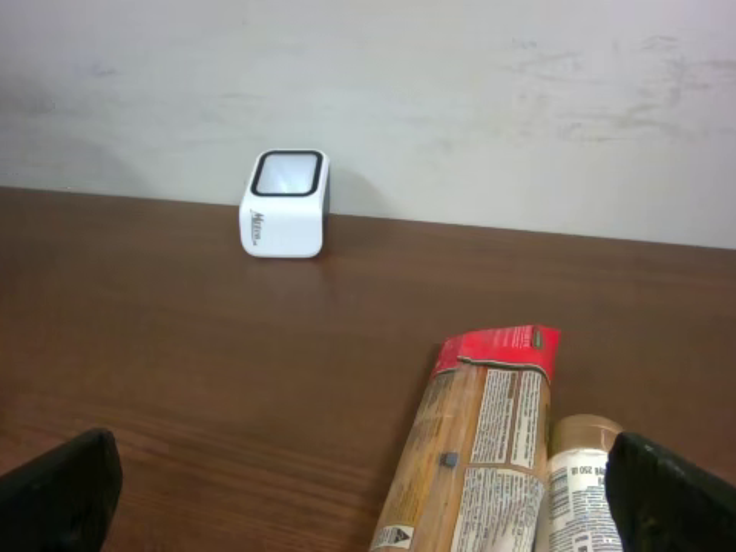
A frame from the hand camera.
Work out whether the surface at (571, 523) or the surface at (670, 454) is the more distant one. -> My answer is the surface at (571, 523).
